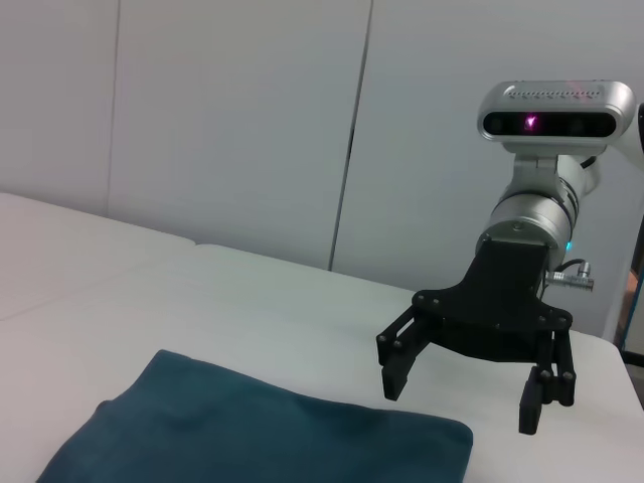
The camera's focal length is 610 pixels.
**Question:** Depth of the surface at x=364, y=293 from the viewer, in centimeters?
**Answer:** 80.4 cm

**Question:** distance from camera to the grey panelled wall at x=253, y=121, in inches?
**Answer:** 34.6 in

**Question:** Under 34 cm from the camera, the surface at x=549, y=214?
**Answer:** no

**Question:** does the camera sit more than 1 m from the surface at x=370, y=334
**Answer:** no

